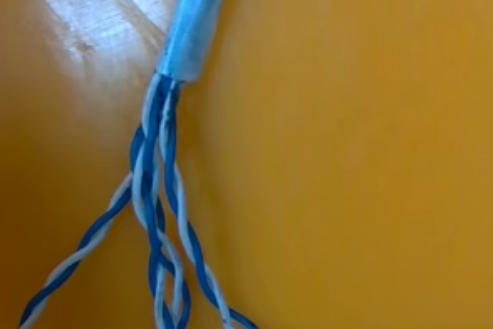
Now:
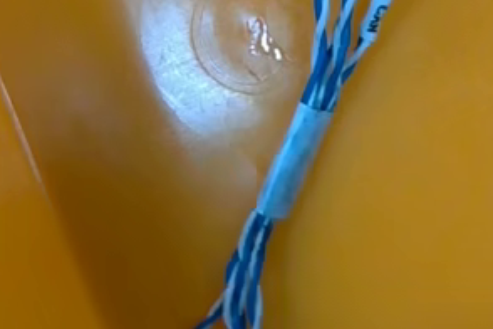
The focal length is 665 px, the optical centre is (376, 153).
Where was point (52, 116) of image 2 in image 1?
out of view
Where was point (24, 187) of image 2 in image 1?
out of view
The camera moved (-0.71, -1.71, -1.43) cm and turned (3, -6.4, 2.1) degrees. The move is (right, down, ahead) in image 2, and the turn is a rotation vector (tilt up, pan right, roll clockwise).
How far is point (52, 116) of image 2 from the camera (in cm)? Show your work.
Same point in image 1: out of view, so can't triangulate
Depth: about 11.7 cm
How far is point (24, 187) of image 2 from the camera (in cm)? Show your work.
Same point in image 1: out of view, so can't triangulate
Depth: about 11.9 cm
